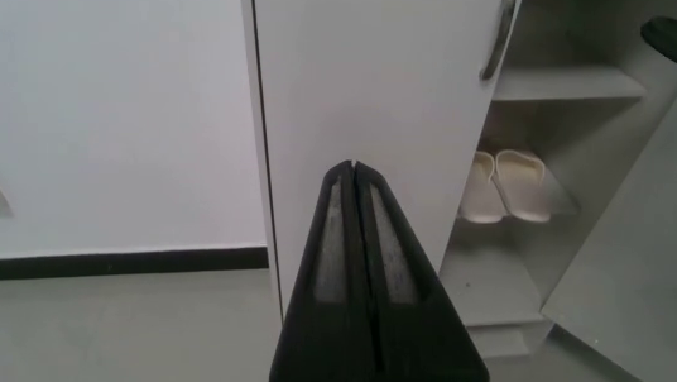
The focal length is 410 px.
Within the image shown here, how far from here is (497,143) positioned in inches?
31.94

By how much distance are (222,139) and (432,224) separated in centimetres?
42.7

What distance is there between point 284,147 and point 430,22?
0.19 meters

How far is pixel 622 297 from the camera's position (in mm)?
666

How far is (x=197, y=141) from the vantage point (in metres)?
0.77

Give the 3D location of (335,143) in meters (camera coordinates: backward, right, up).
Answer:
(-0.459, -0.004, 0.052)

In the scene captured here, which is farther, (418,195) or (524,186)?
(524,186)

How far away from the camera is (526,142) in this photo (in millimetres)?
850

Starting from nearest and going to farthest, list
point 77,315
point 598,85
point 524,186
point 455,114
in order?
point 455,114, point 598,85, point 524,186, point 77,315

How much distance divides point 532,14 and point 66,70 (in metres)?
0.77

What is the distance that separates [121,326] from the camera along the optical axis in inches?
34.74

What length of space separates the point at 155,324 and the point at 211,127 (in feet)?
1.52

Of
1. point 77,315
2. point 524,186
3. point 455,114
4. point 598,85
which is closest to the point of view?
point 455,114

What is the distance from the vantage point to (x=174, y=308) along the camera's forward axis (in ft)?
3.03

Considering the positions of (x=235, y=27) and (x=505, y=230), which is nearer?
(x=235, y=27)

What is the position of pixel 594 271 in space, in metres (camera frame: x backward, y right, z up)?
(-0.679, 0.408, -0.128)

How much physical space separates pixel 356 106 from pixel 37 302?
0.92 m

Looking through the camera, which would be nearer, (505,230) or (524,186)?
(524,186)

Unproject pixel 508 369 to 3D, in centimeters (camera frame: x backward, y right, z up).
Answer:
(-87.2, 35.1, -37.1)

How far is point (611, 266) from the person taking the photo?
2.145 ft

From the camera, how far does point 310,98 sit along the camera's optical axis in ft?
1.37

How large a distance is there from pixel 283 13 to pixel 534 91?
34.4cm

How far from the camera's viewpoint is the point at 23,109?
692 mm
